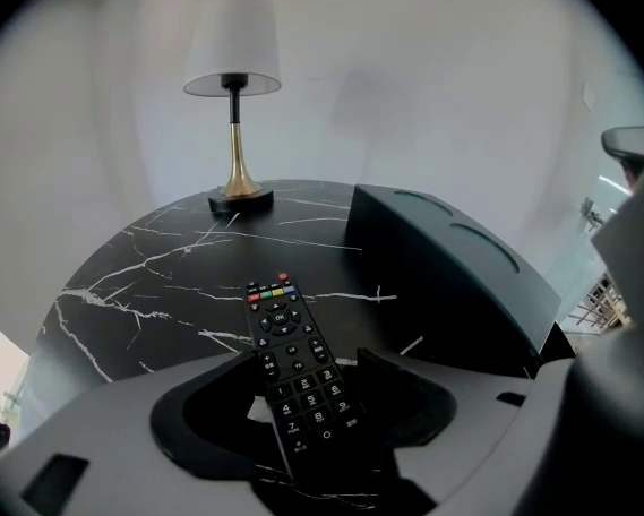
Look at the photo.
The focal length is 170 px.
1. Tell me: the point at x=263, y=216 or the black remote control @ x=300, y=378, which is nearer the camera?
The black remote control @ x=300, y=378
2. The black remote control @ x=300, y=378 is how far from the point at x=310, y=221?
Approx. 22.8 centimeters
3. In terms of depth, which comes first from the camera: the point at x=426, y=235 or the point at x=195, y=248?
The point at x=426, y=235
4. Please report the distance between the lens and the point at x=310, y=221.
Approx. 27.3 centimeters
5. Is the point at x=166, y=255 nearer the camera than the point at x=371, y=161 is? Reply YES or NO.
YES
